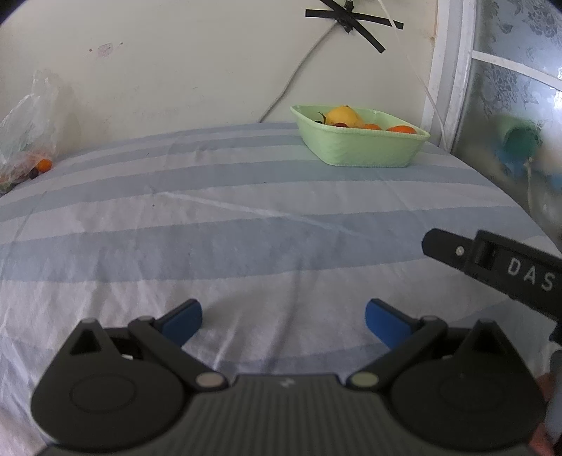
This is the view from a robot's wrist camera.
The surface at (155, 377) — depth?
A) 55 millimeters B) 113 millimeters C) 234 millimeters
A
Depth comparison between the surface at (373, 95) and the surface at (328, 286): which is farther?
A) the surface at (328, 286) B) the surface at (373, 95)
B
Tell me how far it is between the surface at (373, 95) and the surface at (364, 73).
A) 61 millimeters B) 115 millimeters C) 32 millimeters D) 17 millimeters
A
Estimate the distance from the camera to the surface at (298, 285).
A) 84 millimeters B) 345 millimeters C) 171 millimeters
C
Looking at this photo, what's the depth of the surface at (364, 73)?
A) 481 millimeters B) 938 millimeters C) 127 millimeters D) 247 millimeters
A
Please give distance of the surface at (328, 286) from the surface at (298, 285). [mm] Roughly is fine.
20 millimeters
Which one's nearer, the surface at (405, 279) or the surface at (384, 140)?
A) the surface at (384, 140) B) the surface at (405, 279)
B
